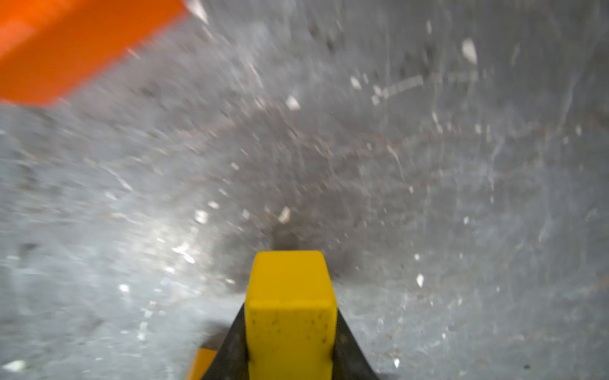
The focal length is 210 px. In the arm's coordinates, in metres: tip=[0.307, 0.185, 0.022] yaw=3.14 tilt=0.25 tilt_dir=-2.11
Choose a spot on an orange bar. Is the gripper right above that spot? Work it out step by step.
Orange bar: at (43, 60)
Where the gripper would land: (297, 312)
Gap right in the image ≈ -0.069 m
Gap up in the image ≈ 0.090 m
Image right, in the arm's axes = (cos(yaw), sin(yaw)) = (cos(3.14), sin(3.14)) = (-1.000, 0.002)
Image up, in the arm's axes = (-sin(yaw), cos(yaw)) = (-0.002, -1.000)
Move = gap right · image right + gap up · image up = -0.069 · (-1.000, 0.002) + 0.090 · (-0.002, -1.000) = (0.069, -0.090) m
New position = tip + move = (0.307, 0.185) + (0.069, -0.090) = (0.376, 0.095) m
Distance to move = √(0.069² + (-0.090)²) = 0.113 m
Lined up (within 0.02 m)? 0.113 ≥ 0.02, so no
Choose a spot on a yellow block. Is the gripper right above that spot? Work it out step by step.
Yellow block: at (290, 301)
Where the gripper would land: (297, 312)
Gap right in the image ≈ -0.005 m
Gap up in the image ≈ 0.024 m
Image right, in the arm's axes = (cos(yaw), sin(yaw)) = (cos(3.14), sin(3.14)) = (-1.000, 0.002)
Image up, in the arm's axes = (-sin(yaw), cos(yaw)) = (-0.002, -1.000)
Move = gap right · image right + gap up · image up = -0.005 · (-1.000, 0.002) + 0.024 · (-0.002, -1.000) = (0.005, -0.024) m
New position = tip + move = (0.307, 0.185) + (0.005, -0.024) = (0.312, 0.161) m
Distance to move = √(0.005² + (-0.024)²) = 0.025 m
Lined up (within 0.02 m)? 0.025 ≥ 0.02, so no
